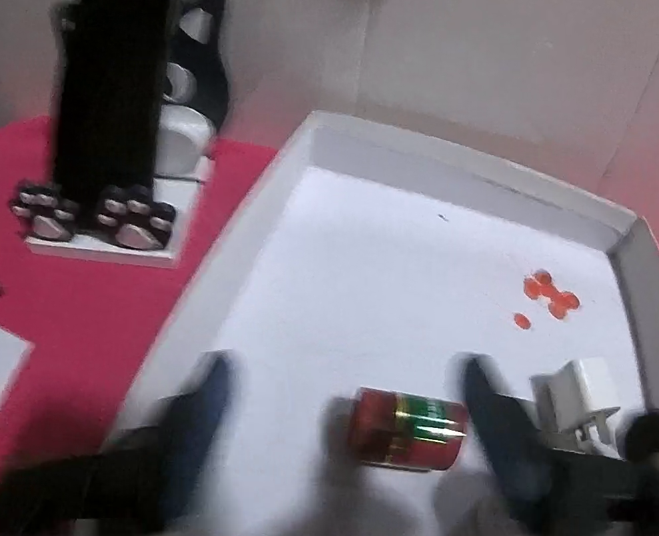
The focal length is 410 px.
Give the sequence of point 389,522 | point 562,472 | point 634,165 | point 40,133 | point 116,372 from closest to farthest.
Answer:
point 562,472, point 389,522, point 116,372, point 634,165, point 40,133

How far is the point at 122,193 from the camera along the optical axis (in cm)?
17.8

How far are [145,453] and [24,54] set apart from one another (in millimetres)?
367

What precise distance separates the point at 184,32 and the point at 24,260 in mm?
164

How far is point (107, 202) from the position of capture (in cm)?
17.8

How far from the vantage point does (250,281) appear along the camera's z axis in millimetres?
210

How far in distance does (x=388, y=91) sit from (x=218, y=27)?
11.6 cm

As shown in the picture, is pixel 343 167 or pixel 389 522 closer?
pixel 389 522

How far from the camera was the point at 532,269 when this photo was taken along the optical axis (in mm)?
239

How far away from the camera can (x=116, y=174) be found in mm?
195

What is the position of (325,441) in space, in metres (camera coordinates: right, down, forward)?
(-0.002, 0.071, 0.159)

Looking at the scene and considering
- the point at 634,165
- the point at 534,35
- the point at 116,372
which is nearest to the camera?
the point at 116,372

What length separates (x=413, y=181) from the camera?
0.882 feet

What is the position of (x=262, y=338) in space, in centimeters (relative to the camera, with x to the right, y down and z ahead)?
(-3.2, 3.3, 18.9)

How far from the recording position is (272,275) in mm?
215

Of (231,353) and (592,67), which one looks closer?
(231,353)

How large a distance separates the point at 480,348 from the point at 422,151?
13.2 centimetres

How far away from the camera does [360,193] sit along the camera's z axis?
0.878 feet

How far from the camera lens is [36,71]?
262mm

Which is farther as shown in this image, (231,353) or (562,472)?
(231,353)

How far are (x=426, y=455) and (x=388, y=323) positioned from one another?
0.258 feet

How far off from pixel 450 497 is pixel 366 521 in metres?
0.04

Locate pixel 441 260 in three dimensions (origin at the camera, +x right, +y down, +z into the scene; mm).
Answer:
(66, -4, 235)
